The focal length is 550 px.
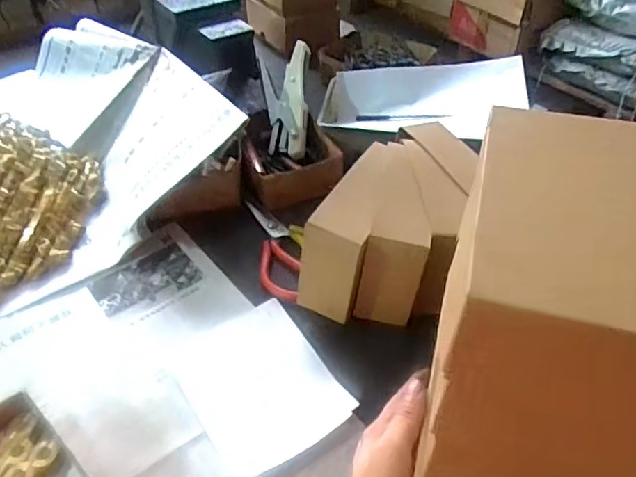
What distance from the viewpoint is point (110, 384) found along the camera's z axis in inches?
20.39

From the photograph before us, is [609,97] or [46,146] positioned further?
[609,97]

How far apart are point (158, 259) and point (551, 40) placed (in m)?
1.728

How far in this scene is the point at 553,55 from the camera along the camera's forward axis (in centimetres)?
188.8

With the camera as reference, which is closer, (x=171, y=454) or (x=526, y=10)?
(x=171, y=454)

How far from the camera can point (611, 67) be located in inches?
68.04

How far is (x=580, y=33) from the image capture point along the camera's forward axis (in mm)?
1824

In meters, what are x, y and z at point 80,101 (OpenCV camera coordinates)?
(-0.369, -0.212, 0.851)

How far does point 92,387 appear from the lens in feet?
1.688

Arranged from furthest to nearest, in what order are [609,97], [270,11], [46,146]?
[609,97] → [270,11] → [46,146]

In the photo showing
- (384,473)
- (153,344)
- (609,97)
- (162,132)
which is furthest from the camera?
(609,97)

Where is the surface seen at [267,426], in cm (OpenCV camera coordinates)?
(-4.4, 16.5, 48.2)

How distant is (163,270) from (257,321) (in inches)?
5.70

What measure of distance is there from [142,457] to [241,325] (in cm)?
15.5

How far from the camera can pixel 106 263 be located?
25.28 inches

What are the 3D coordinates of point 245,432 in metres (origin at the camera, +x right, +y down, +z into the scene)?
(-0.063, 0.169, 0.478)

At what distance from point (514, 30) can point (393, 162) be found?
165.8 centimetres

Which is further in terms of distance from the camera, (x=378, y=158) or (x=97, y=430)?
(x=378, y=158)

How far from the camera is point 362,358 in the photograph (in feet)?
1.719

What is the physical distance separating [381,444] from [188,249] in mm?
391

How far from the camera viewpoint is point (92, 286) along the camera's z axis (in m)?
0.621

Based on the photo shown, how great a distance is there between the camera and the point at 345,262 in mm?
496

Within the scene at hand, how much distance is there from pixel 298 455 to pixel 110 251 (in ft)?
1.137
